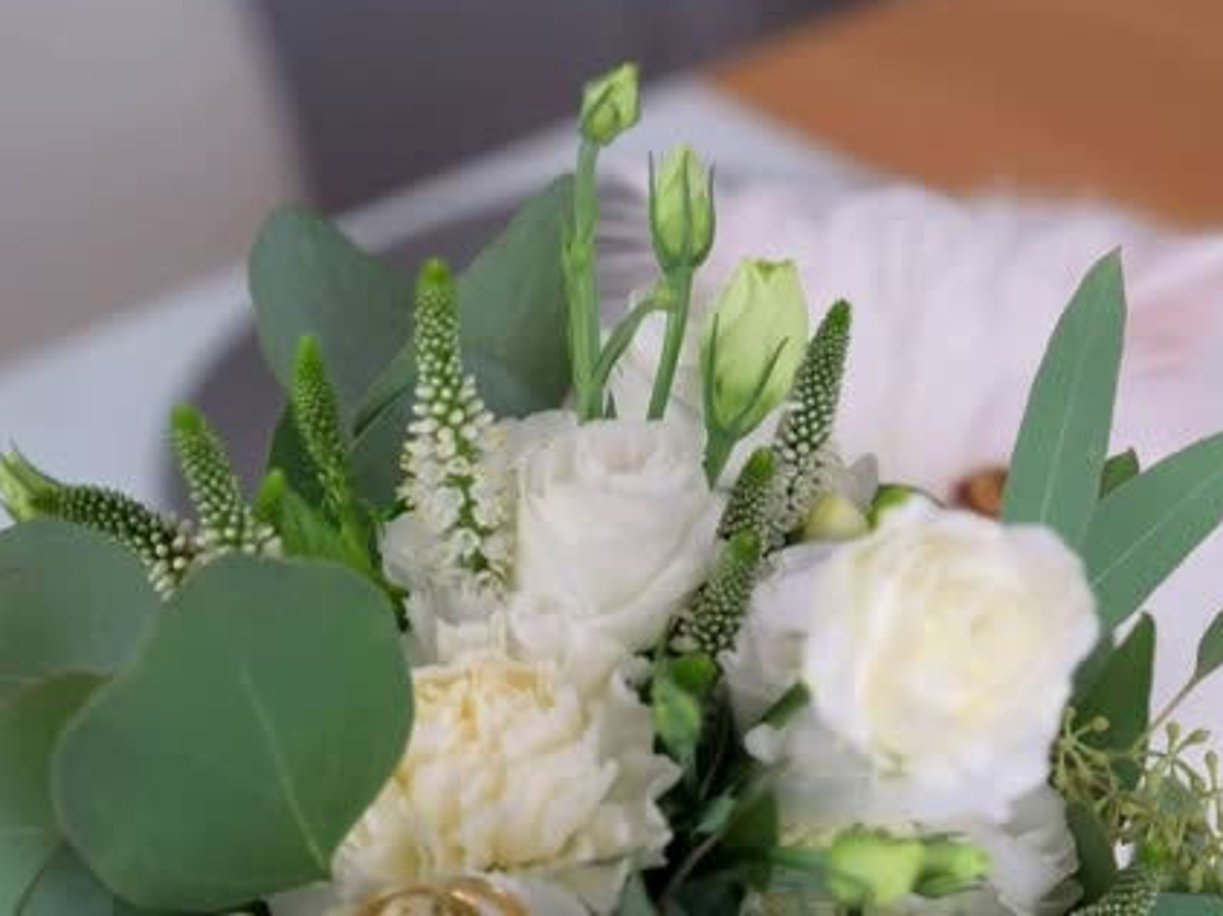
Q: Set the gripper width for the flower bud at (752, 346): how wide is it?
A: About 2.0 centimetres
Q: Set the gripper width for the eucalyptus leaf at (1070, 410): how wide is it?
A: About 1.7 centimetres
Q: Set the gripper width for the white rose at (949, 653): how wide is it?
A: About 5.3 centimetres
